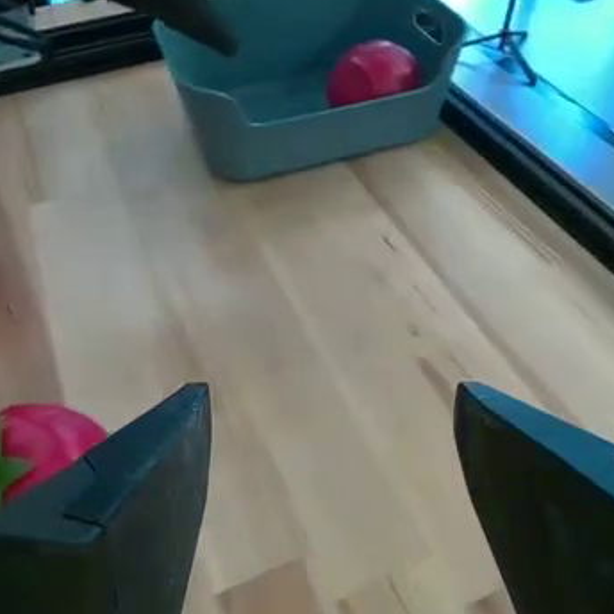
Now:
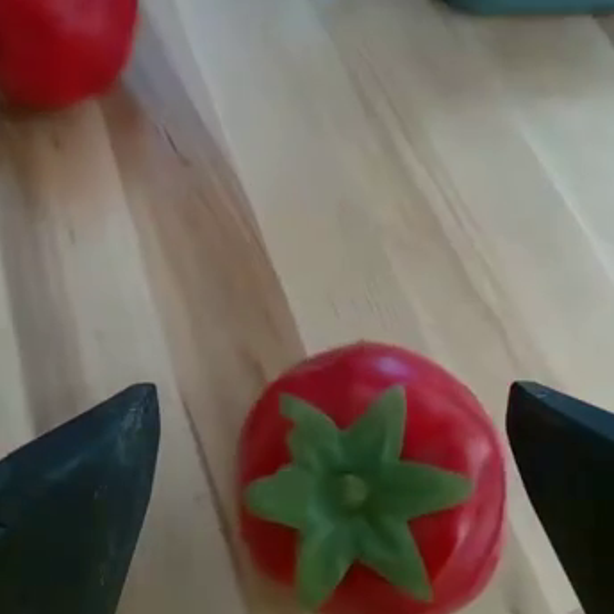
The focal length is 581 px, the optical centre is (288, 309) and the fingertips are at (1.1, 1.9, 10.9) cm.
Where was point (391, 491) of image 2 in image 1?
out of view
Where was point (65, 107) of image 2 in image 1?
out of view
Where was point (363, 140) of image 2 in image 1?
[139, 283]
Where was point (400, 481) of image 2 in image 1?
[2, 469]
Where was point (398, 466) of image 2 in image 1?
[1, 461]
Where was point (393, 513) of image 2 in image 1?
out of view
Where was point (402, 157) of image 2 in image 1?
[167, 290]
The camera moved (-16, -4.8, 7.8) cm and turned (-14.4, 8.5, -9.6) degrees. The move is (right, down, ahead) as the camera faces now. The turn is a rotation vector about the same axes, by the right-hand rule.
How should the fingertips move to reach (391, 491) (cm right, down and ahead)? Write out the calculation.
Same point in image 1: out of view, so can't triangulate
Depth by eye ~ 11.8 cm
Right of the camera = (x - centre x) * depth / focal length = (391 - 288) * 11.8 / 581 = 2.1 cm
Down from the camera = (y - centre y) * depth / focal length = (491 - 309) * 11.8 / 581 = 3.7 cm
From the fingertips = (right, down, depth) - fingertips = (2.1, 3.7, 11.8) - (1.1, 1.9, 10.9) = (1.0, 1.8, 0.9) cm
Would closing now pinch that exact spot? no
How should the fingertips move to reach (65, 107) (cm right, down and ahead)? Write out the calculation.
Same point in image 1: out of view, so can't triangulate
Depth by eye ~ 20.7 cm
Right of the camera ~ -8.1 cm
Down from the camera ~ -7.3 cm
From the fingertips = (right, down, depth) - fingertips = (-8.1, -7.3, 20.7) - (1.1, 1.9, 10.9) = (-9.2, -9.2, 9.8) cm
Would closing now pinch that exact spot? no
